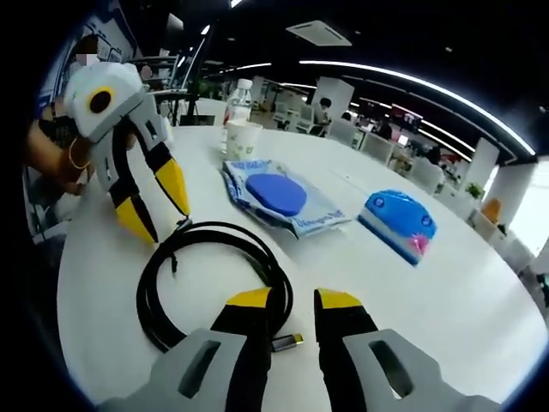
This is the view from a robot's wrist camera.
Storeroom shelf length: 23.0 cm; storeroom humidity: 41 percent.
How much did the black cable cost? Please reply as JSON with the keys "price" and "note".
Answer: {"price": null, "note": "The photo can't show what the cable cost."}
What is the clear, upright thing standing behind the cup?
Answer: It is a clear plastic bottle.
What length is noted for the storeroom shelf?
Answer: 23.0 cm
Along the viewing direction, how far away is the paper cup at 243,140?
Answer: I'd say 0.320 meters.
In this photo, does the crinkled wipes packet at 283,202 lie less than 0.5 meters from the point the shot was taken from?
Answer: Yes.
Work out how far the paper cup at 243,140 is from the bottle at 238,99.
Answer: I'd say 0.111 meters.
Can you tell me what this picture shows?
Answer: Robot grippers with yellow tips are at a white table in an open office, with a coiled black cable, two blue packets, a cup and a bottle on it.
